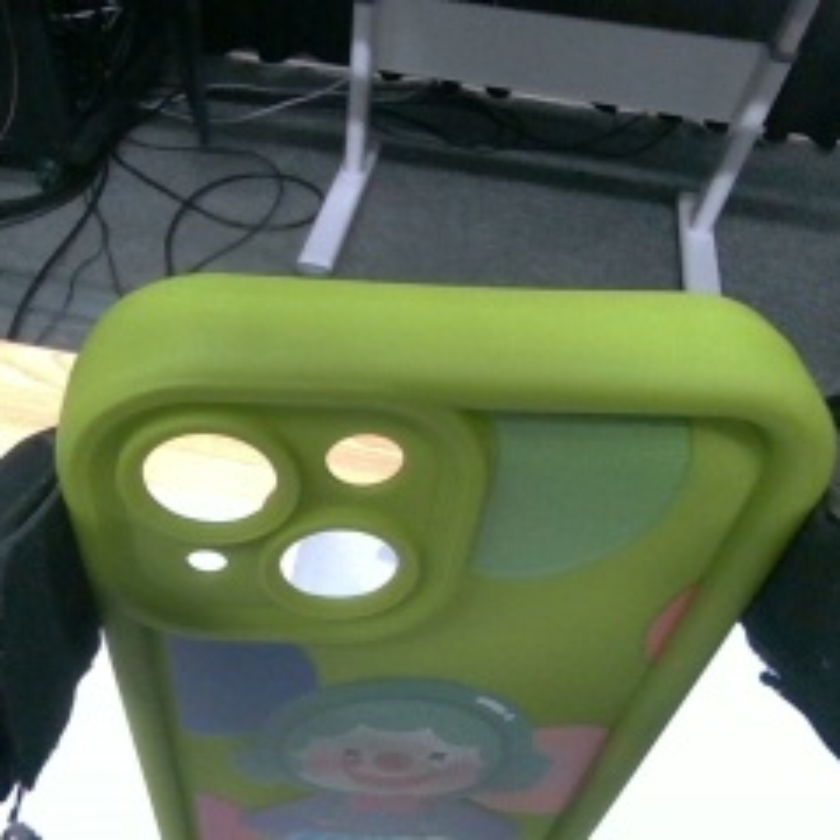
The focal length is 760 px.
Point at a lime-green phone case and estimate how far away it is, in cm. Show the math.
Position in the image: (439, 498)
Opposite edges: (85, 558), (775, 558)
Apparent size = 775 − 85 = 690 px
Physical size ≈ 7.1 cm
Distance = focal length × physical size / apparent size = 760 × 7.1 / 690 = 7.8 cm
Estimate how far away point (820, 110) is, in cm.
182.1
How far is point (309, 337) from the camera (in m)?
0.067
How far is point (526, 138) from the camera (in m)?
1.848
